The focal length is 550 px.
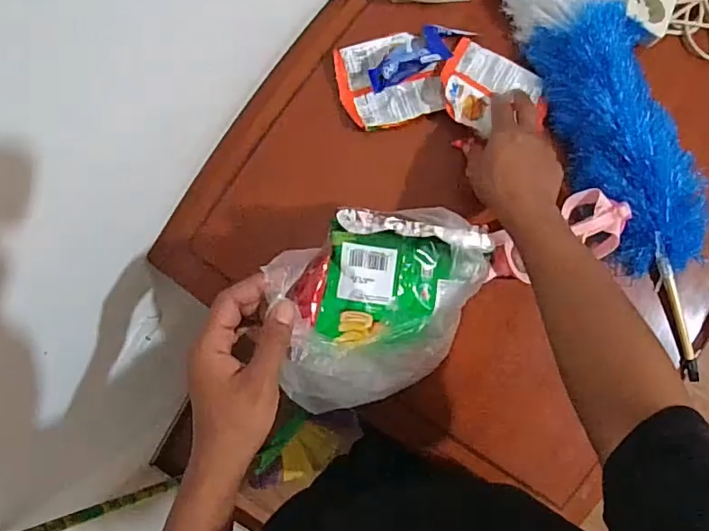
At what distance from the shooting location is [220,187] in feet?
1.947

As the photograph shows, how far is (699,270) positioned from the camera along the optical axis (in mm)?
561

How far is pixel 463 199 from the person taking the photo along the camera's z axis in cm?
58.9

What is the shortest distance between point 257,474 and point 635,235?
3.538 feet

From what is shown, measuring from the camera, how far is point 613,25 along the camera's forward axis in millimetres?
505

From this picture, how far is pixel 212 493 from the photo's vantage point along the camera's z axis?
0.340 m

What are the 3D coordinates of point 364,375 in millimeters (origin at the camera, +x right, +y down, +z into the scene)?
(8, 87, 431)

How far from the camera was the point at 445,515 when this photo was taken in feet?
1.775

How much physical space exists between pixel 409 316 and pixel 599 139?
0.936 feet

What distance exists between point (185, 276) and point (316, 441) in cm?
84.5

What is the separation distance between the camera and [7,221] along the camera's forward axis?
35.3 cm

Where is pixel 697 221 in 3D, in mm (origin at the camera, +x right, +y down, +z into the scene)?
(370, -53, 515)

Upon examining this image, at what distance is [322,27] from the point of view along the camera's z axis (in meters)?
0.597

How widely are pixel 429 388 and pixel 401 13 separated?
0.424 m

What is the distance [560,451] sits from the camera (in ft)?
1.851

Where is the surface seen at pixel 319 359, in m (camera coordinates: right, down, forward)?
(-0.027, 0.071, 0.415)
